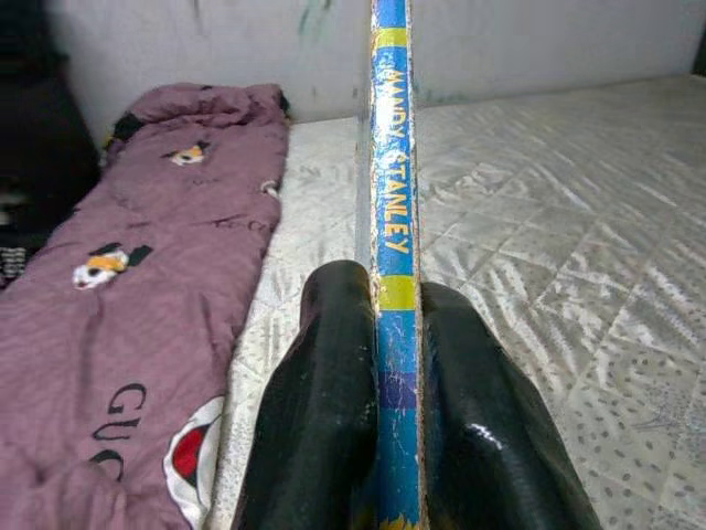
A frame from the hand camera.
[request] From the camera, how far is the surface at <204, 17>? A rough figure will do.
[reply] 118 centimetres
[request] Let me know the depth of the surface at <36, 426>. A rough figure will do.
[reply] 47 centimetres
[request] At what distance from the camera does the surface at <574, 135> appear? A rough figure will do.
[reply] 107 centimetres
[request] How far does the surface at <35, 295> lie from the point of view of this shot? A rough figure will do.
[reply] 70 centimetres
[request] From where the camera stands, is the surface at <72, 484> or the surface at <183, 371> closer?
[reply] The surface at <72, 484>
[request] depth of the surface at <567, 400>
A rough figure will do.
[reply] 47 centimetres
